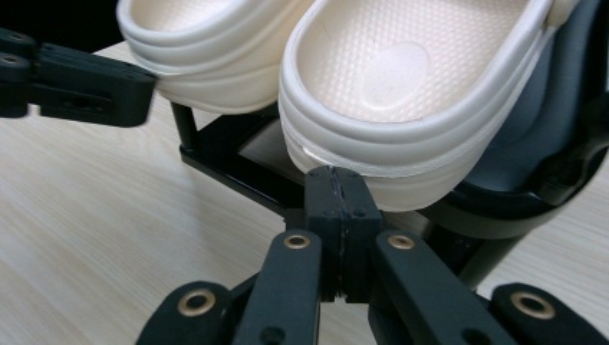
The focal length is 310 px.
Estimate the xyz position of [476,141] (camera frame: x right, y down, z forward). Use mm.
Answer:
(57, -10, 104)

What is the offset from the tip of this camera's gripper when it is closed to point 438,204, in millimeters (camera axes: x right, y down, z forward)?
(54, 9, 32)

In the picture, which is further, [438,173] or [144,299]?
[144,299]

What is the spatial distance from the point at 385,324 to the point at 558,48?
0.20 m

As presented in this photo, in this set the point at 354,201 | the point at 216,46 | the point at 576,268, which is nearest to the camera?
the point at 354,201

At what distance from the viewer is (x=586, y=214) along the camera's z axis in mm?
271

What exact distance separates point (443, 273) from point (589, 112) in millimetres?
103

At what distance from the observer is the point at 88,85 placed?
120 mm

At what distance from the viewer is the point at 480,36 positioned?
0.14 metres

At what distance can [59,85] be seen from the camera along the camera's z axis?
0.12 m

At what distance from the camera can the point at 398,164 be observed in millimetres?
98

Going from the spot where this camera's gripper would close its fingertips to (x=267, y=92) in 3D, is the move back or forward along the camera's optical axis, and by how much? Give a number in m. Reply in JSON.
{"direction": "forward", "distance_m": 0.049}

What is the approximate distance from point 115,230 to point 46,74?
16.1 centimetres

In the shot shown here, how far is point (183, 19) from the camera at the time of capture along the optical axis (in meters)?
0.15

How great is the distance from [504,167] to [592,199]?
219 mm

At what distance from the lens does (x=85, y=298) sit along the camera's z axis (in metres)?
0.20

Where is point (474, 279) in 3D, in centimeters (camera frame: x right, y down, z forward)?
(10.5, 6.6, 19.0)

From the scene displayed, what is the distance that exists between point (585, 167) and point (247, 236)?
20.2 cm

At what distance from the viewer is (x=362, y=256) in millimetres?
78

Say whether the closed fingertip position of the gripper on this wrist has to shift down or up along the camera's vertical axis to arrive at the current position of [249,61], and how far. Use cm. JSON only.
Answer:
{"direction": "up", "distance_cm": 5.8}

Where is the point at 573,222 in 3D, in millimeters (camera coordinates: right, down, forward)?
(230, 43, 265)

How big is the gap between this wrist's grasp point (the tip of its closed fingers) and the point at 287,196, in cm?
14.7

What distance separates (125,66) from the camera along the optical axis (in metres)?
0.13

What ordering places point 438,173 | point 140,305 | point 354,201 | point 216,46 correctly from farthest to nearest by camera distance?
point 140,305 → point 216,46 → point 438,173 → point 354,201

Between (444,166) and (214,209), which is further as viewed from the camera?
(214,209)

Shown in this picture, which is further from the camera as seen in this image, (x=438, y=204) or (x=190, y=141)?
(x=190, y=141)

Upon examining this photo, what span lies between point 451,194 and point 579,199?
235mm
